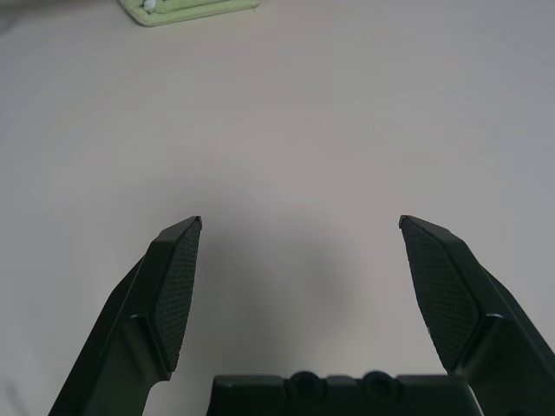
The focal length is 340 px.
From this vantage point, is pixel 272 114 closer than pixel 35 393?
No

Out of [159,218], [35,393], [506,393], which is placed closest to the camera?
[506,393]

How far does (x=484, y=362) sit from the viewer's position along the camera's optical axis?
3.16 inches

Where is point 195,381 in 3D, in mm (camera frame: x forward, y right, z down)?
(170, -39, 88)

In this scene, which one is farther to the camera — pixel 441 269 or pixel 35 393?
pixel 35 393

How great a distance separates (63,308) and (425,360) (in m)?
0.200

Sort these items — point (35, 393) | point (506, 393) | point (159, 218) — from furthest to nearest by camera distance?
point (159, 218) → point (35, 393) → point (506, 393)

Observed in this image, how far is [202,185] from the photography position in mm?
244

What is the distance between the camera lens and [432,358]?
0.596 feet

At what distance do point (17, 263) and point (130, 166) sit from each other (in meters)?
0.093

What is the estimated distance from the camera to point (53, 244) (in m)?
0.213

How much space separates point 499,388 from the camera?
3.00 inches

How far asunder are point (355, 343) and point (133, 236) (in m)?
0.149

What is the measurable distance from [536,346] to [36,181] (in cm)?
28.6

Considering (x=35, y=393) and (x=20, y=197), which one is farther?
(x=20, y=197)

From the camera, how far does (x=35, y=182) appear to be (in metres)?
0.242

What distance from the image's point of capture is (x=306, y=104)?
0.294 m

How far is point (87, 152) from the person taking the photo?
0.258 m

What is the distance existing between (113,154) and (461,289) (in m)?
0.247

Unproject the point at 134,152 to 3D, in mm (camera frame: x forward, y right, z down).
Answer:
(257, -104, -42)

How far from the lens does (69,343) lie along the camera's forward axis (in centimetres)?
17.8

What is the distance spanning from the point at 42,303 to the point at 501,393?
0.707ft

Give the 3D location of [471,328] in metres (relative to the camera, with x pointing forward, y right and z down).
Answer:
(0.079, 0.046, 0.028)
